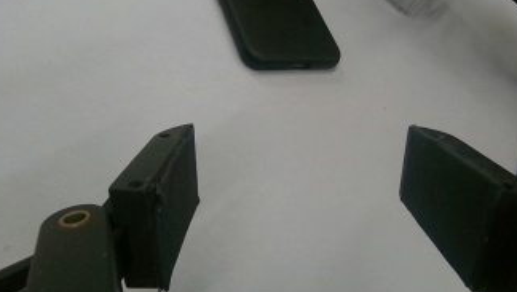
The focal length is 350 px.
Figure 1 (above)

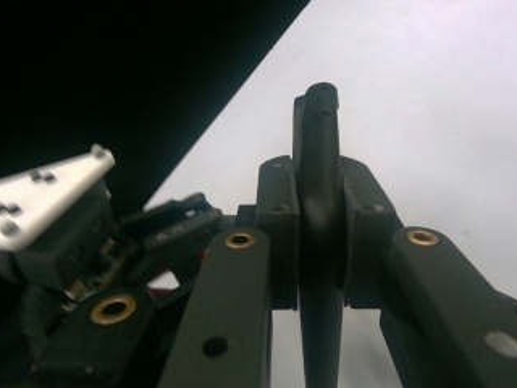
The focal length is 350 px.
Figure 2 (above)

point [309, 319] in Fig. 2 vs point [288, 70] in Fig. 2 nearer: point [309, 319] in Fig. 2
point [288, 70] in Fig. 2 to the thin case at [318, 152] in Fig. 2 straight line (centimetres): 42.2
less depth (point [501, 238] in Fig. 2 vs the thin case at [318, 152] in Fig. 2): thin case at [318, 152] in Fig. 2
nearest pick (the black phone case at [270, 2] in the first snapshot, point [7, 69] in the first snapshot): point [7, 69] in the first snapshot
